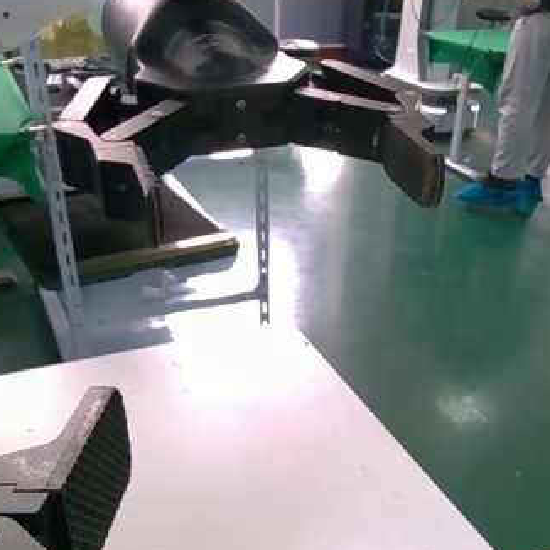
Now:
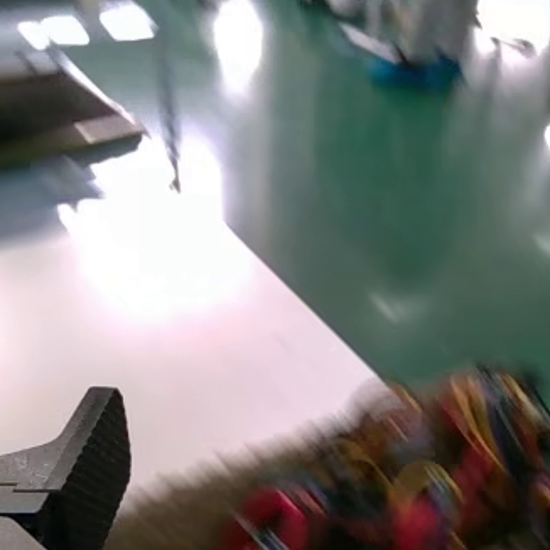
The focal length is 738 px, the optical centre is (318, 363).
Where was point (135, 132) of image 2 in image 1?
[229, 244]
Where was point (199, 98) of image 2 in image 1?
[287, 211]
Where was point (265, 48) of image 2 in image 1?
[349, 162]
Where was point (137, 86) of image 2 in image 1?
[235, 201]
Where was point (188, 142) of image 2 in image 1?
[275, 254]
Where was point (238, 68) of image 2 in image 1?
[323, 180]
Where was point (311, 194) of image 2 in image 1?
[387, 304]
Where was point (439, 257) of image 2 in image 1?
[513, 372]
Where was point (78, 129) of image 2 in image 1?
[177, 243]
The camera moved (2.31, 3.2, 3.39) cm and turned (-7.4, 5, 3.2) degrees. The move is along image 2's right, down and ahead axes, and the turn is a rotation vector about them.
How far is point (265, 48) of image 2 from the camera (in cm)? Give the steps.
Same point in image 1: (349, 162)
Lens distortion: small
Corrected for the turn = (349, 162) rotated by (7.4, -5, -3.2) degrees = (270, 55)
Shift in y = 55 − 48 = 7 px, too small to triangulate
Estimated depth ≈ 361.2 cm
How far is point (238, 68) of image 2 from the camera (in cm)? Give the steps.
Same point in image 1: (323, 180)
Lens distortion: small
Corrected for the turn = (323, 180) rotated by (7.4, -5, -3.2) degrees = (244, 76)
Shift in y = 76 − 68 = 8 px, too small to triangulate
Estimated depth ≈ 339.6 cm
